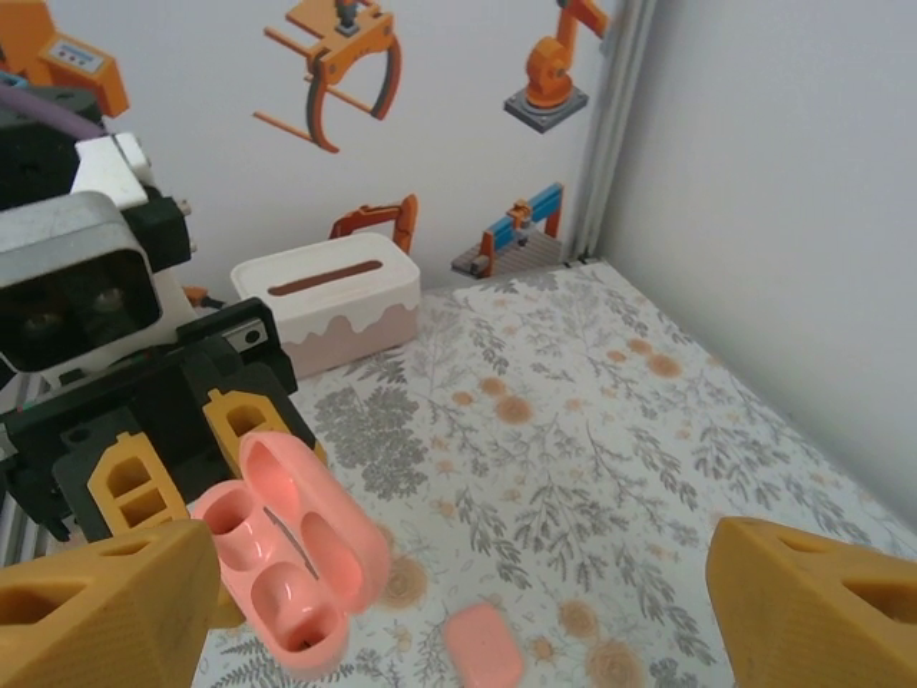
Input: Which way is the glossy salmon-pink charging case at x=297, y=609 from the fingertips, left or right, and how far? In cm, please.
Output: 4.4 cm to the left
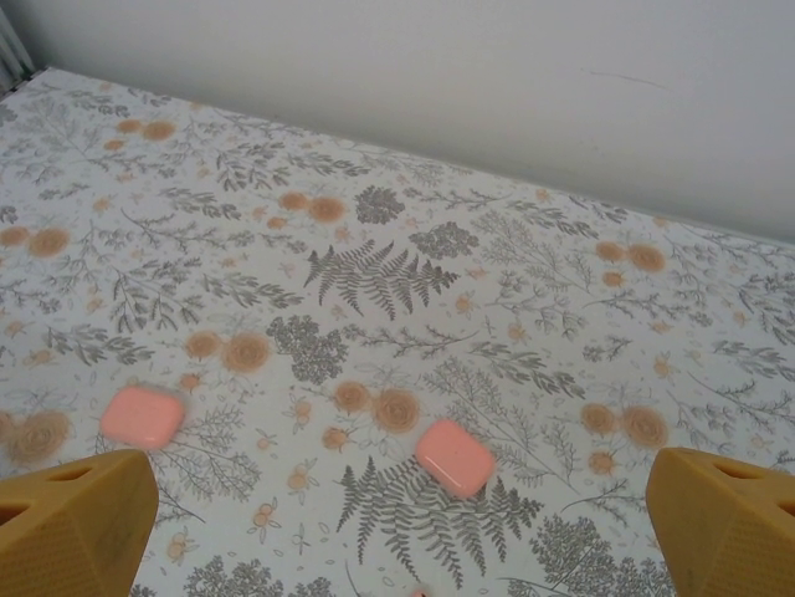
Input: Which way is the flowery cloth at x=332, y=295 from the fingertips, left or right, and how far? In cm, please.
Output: 6.7 cm to the left
